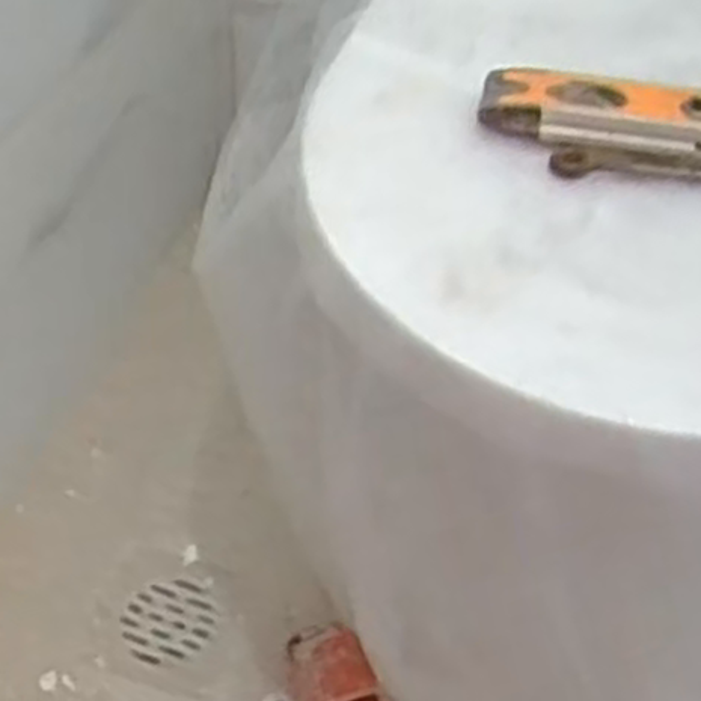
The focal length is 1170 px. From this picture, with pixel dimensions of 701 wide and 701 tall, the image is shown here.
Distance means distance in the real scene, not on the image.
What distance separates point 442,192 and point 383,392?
9.5cm

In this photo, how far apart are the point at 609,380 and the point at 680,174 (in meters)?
0.127

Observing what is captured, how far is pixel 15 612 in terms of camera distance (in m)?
0.830

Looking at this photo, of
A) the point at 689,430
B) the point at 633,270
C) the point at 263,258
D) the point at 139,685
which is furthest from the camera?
the point at 139,685

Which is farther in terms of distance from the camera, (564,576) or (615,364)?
(564,576)

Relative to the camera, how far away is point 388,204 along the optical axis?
1.668 feet

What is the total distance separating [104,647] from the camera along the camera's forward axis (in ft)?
2.701

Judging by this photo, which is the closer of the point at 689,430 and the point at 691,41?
the point at 689,430

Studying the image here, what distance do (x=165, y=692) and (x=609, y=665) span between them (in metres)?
0.372

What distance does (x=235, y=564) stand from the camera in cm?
88.6

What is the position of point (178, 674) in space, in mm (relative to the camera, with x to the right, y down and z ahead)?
(-118, 223, 812)

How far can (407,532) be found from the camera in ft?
1.801

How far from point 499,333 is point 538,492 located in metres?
0.069

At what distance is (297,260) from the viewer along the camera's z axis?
52.6 centimetres

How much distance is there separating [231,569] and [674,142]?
0.501 m

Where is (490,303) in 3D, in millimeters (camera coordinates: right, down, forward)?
(57, -19, 472)

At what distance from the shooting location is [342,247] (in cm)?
49.0

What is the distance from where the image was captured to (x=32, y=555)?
0.862 m

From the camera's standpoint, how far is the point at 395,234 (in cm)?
49.5

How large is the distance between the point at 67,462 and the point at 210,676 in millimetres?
213

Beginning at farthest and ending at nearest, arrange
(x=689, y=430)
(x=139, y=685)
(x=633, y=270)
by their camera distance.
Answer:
(x=139, y=685) > (x=633, y=270) > (x=689, y=430)

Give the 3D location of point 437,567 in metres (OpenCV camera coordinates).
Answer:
(0.041, 0.103, 0.550)

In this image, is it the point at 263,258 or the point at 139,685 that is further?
the point at 139,685
